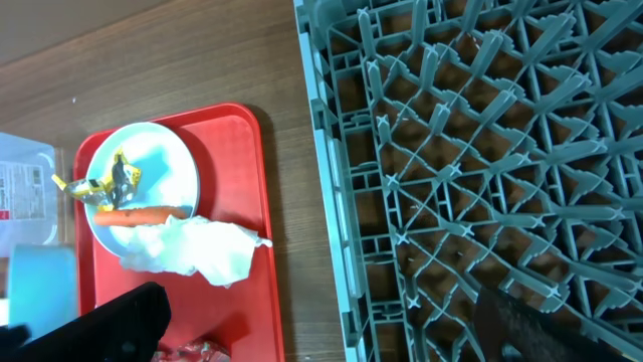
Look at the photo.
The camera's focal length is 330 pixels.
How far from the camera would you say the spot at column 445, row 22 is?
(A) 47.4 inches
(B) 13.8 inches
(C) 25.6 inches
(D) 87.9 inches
B
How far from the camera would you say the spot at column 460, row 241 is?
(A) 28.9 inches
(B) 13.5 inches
B
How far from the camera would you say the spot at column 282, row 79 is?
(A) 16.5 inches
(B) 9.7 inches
A
